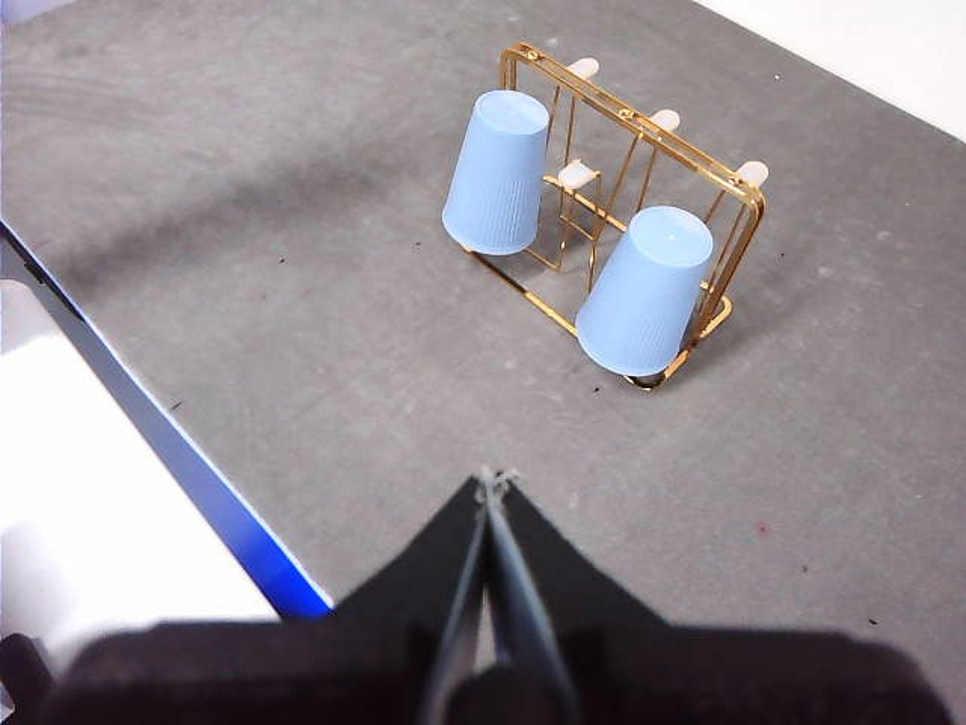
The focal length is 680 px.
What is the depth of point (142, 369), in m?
0.531
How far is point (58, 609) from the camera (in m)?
0.439
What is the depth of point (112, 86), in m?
0.700
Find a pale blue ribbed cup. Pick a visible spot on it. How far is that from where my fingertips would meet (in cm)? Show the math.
Where the fingertips would meet: at (500, 523), depth: about 12.3 cm
Pale blue ribbed cup: at (491, 210), depth: about 51.5 cm
Forward = object depth - fingertip depth = 51.5 - 12.3 = 39.2 cm
Right of the fingertips: about -0.4 cm
Down from the fingertips: about -14.3 cm
Straight-line distance = sqrt(forward^2 + right^2 + down^2) = sqrt(39.2^2 + (-0.4)^2 + (-14.3)^2) = 41.7 cm
